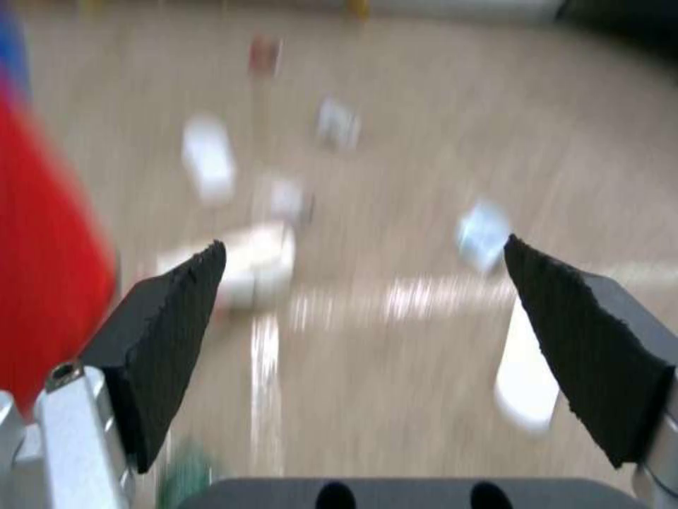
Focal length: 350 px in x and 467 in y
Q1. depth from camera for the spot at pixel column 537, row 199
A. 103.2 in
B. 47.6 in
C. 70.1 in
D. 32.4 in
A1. D.

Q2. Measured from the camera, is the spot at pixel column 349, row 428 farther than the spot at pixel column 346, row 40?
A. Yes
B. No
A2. B.

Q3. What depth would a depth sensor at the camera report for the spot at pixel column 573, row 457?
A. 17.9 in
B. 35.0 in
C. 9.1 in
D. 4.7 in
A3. A.

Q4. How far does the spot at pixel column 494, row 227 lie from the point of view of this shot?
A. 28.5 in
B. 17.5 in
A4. A.

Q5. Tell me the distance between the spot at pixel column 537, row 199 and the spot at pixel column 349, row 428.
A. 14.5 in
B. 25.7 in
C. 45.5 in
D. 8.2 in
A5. B.

